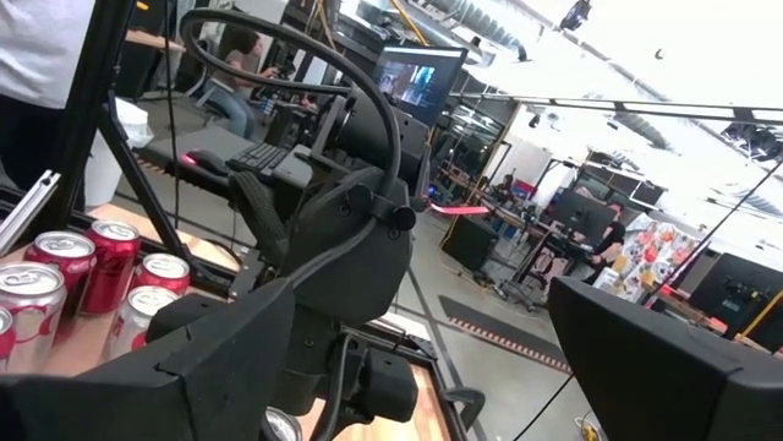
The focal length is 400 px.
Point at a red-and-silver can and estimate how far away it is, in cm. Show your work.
Pixel: (113, 234)
Endpoints: (107, 312), (115, 220)
Apparent size = sqrt((115 - 107)^2 + (312 - 220)^2) = 92 px
Actual size ≈ 12.7 cm
Distance = focal length * actual size / apparent size = 400 * 12.7 / 92 = 55.2 cm
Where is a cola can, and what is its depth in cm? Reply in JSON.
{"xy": [31, 281], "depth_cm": 38.2}
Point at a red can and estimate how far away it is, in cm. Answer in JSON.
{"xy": [162, 270], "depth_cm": 49.5}
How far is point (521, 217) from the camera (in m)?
5.24
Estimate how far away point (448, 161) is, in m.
5.44
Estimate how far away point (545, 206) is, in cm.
517.8
